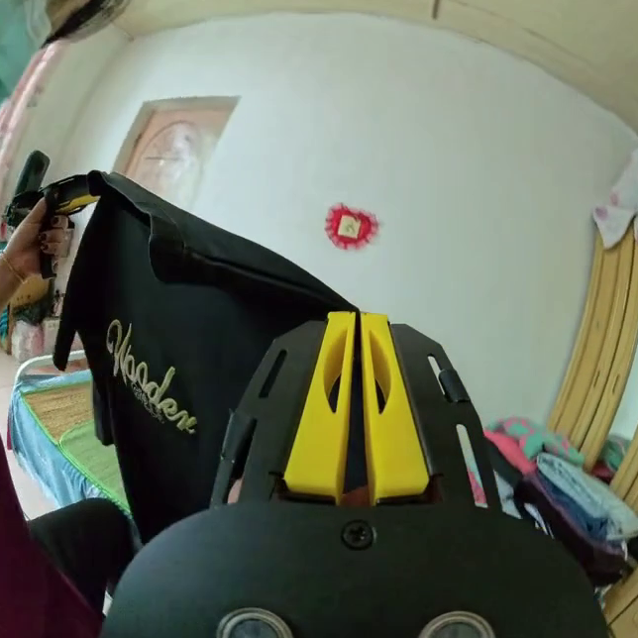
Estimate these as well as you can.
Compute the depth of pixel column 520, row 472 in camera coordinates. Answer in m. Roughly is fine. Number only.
0.99
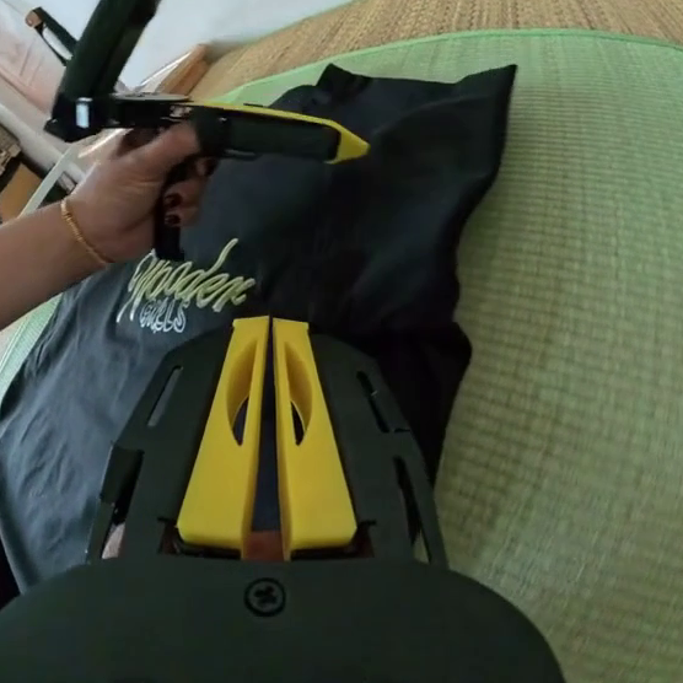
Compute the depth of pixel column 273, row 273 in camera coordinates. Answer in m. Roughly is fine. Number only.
0.29
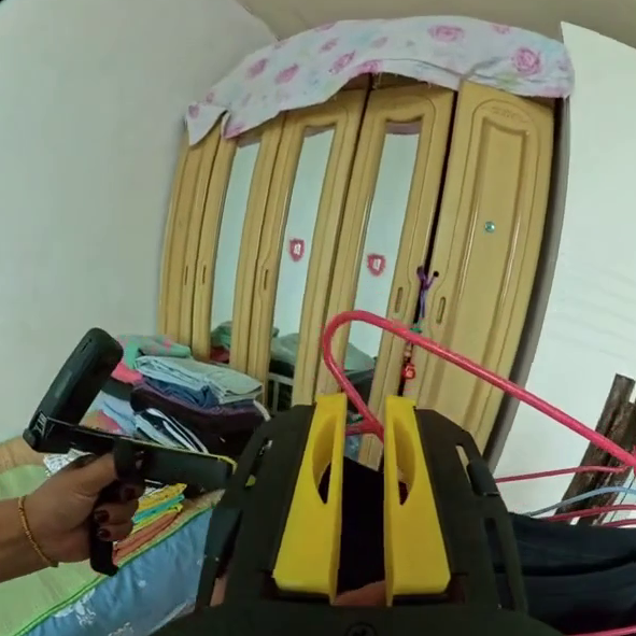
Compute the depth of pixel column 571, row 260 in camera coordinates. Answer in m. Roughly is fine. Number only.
0.99
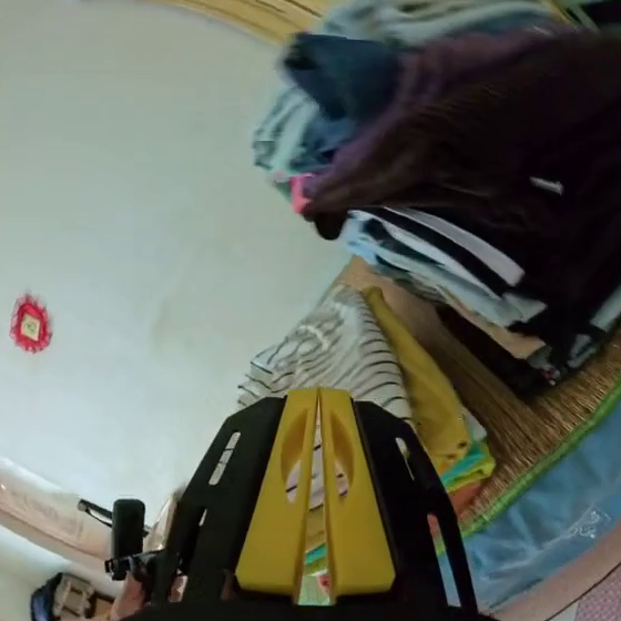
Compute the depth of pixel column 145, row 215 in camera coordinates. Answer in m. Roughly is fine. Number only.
1.19
